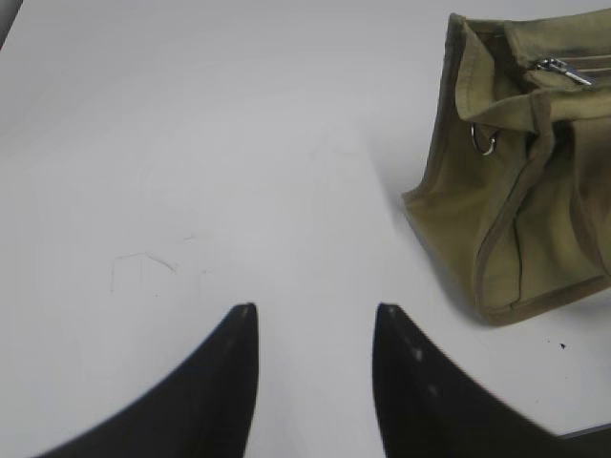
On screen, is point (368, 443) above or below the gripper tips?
below

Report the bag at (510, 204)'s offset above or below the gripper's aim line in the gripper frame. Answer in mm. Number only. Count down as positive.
31

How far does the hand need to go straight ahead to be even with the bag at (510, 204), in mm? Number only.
197

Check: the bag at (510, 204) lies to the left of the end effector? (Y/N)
N

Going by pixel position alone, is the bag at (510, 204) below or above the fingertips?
above

